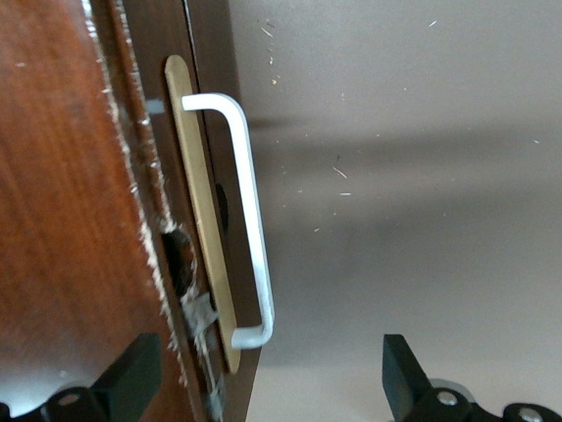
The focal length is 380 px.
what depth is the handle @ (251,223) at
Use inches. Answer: The camera is separated from the handle @ (251,223) by 8.7 inches.
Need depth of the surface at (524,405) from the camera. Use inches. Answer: From the lens, the surface at (524,405) is about 3.9 inches away.
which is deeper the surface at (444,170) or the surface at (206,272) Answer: Ranking the surface at (444,170) and the surface at (206,272) by depth, the farther comes out as the surface at (444,170).
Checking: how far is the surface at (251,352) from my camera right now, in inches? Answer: As far as I can tell, the surface at (251,352) is 12.9 inches from the camera.
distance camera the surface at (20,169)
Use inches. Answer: The image puts the surface at (20,169) at a depth of 6.6 inches.
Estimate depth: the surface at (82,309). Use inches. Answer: The camera sees the surface at (82,309) at a depth of 7.6 inches.
